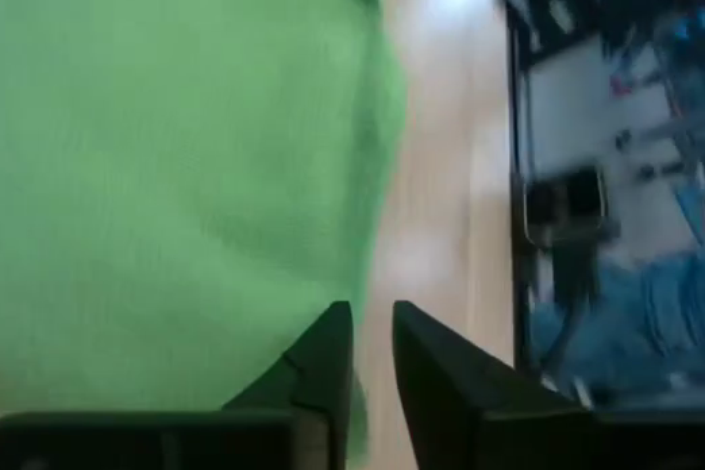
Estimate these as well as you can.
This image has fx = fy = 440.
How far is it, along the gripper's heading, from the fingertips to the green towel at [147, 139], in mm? 29 millimeters in the pointing direction.
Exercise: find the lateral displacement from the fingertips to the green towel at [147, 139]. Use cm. 6 centimeters left to line up with the green towel at [147, 139].
